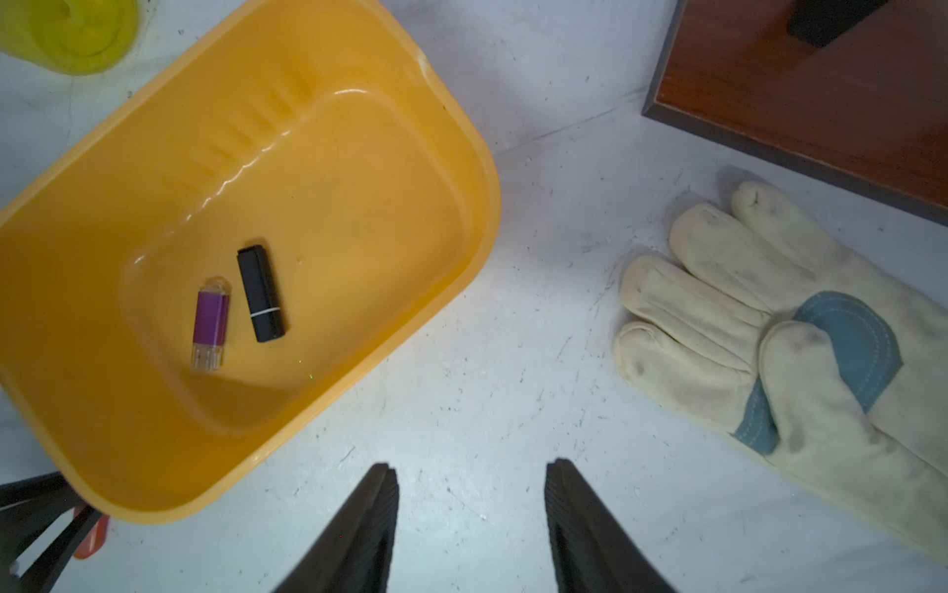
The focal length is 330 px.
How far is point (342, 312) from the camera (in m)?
0.215
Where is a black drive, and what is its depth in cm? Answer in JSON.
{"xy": [259, 293], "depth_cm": 20.8}
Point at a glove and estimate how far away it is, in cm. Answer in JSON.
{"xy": [744, 308], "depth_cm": 20.7}
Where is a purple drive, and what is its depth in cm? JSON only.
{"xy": [210, 323], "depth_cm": 21.0}
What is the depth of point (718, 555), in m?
0.214
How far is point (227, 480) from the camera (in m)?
0.152
